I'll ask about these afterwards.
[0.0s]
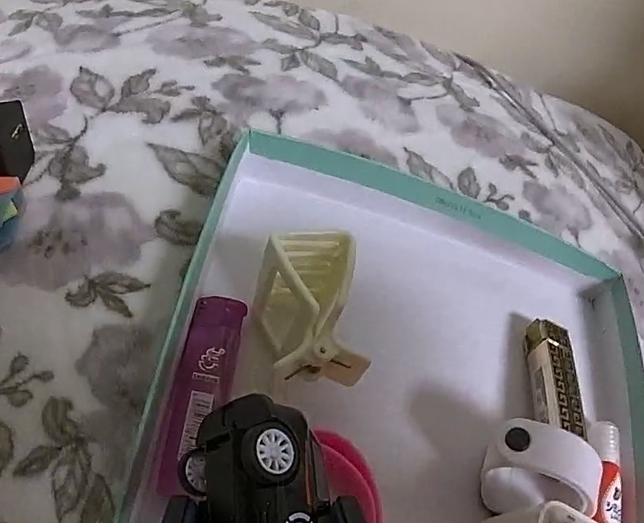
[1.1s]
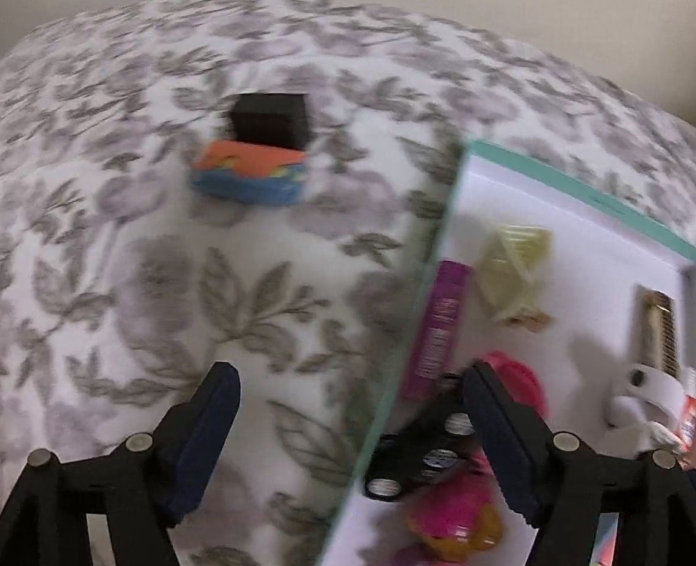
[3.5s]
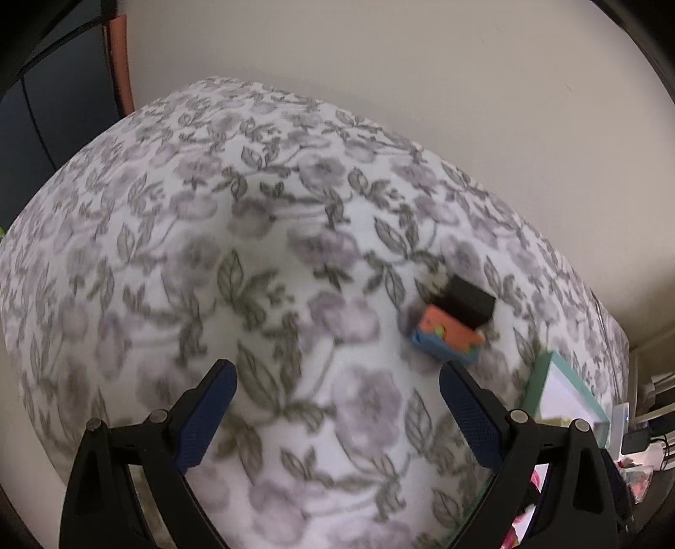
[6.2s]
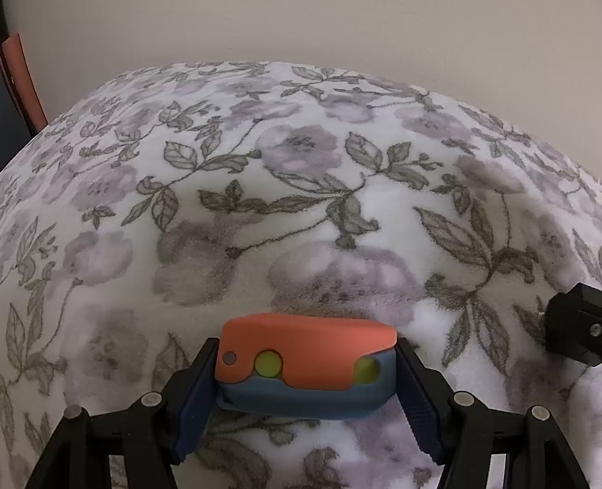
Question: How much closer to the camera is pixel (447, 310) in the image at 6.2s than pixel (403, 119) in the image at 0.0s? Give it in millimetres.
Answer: 202 mm.

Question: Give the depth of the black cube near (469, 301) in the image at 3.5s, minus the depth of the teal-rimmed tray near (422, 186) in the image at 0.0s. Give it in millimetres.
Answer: -35 mm.

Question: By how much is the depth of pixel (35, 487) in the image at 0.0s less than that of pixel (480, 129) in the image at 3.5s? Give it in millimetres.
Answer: 175 mm.

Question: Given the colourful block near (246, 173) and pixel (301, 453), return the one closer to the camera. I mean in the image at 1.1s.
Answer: Pixel (301, 453).

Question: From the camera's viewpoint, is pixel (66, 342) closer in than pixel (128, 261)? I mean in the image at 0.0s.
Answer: Yes.

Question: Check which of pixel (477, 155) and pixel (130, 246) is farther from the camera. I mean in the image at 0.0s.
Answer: Pixel (477, 155).

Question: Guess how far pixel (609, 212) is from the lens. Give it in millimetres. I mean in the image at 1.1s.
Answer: 219 mm.

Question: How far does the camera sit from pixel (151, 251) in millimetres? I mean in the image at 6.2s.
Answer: 156 mm.

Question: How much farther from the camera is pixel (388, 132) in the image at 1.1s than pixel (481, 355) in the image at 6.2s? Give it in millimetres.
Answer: 149 mm.

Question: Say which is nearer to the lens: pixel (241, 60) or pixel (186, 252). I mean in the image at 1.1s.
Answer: Pixel (186, 252).

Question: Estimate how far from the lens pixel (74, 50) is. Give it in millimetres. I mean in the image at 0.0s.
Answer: 297 mm.

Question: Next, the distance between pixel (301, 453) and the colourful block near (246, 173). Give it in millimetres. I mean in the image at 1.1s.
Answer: 166 mm.

